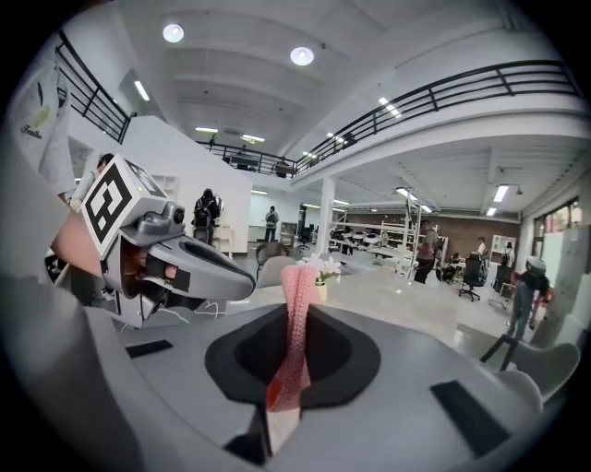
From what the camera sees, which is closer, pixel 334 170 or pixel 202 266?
pixel 202 266

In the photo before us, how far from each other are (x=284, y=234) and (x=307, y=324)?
18.289 feet

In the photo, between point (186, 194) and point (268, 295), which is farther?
point (186, 194)

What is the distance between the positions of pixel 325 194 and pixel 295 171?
254.8 centimetres

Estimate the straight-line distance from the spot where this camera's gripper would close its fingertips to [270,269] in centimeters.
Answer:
83.5

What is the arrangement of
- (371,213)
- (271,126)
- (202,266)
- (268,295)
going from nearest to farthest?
1. (202,266)
2. (268,295)
3. (271,126)
4. (371,213)

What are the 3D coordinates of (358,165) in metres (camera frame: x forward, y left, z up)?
(2.563, -1.239, 1.428)

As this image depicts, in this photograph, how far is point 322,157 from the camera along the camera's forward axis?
397.9 cm

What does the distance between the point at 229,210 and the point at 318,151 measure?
322.4cm

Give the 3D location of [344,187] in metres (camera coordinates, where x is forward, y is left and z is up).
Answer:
(4.688, -1.653, 1.683)

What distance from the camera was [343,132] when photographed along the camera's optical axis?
10.584 feet

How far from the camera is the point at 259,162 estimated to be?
4.846 metres

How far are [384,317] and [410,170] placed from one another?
3.644m

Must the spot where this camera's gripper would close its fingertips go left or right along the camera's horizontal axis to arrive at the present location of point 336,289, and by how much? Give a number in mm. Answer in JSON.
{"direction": "right", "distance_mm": 203}

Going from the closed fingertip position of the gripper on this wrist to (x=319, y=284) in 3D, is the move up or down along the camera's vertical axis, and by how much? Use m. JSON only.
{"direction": "down", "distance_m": 0.148}

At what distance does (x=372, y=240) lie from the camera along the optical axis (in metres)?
2.468

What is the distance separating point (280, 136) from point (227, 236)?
14.123 feet

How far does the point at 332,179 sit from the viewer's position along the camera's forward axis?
3.472 metres

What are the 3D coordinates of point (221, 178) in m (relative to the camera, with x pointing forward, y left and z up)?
(3.122, 1.956, 1.429)

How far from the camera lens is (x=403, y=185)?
3.392 m

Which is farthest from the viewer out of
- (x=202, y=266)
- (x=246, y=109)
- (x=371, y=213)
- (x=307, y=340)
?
(x=371, y=213)

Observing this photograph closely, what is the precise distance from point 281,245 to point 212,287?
7.512 feet

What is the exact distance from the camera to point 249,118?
12.851ft

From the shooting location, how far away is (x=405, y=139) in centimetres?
160.9

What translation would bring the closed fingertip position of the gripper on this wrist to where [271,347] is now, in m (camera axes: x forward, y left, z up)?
(-0.036, 0.009, -0.016)

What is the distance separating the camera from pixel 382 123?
83.08 inches
